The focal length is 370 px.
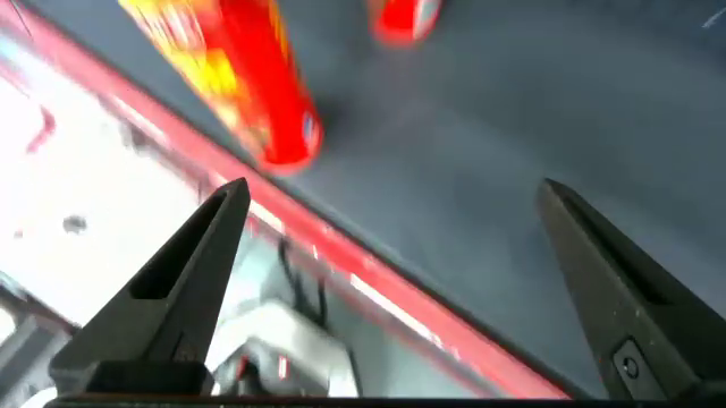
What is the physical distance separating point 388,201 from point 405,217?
0.018 m

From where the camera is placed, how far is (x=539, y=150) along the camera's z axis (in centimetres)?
30.0

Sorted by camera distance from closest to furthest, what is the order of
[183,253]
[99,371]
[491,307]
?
[99,371] < [183,253] < [491,307]

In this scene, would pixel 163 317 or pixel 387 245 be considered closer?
pixel 163 317

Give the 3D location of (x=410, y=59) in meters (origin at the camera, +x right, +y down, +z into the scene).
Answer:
(0.043, -0.130, 0.336)

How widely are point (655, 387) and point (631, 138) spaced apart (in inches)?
11.41

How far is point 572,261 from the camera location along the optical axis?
10.5 centimetres

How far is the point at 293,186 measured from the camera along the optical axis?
30.3 cm

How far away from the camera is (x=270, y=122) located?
0.239 meters

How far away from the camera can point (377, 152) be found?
30.8 cm

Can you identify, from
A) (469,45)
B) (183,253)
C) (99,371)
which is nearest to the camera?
(99,371)

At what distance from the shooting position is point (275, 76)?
0.698 ft

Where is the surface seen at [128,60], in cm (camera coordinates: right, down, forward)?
(-23.5, -14.5, 37.5)

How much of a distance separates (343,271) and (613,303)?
22.3 centimetres

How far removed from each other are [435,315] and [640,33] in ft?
1.000

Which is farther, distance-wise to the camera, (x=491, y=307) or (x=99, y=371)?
(x=491, y=307)

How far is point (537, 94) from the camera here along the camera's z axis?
1.036ft

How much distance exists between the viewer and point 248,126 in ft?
0.778

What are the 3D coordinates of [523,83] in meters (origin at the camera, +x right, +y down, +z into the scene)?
(0.139, -0.104, 0.320)

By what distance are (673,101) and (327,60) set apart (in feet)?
0.961

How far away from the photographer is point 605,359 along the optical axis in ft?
0.293

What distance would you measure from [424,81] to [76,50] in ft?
1.184

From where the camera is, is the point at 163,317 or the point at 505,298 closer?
the point at 163,317
